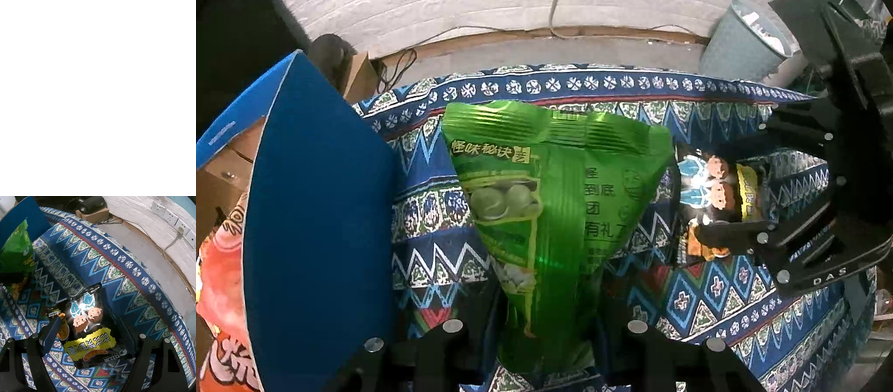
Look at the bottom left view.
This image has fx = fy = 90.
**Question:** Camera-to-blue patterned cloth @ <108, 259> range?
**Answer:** 12.6 cm

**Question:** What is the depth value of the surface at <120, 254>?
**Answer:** 12.1 cm

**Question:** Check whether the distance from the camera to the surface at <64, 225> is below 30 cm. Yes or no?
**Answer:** Yes

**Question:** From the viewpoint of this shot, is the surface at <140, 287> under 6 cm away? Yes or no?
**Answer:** No

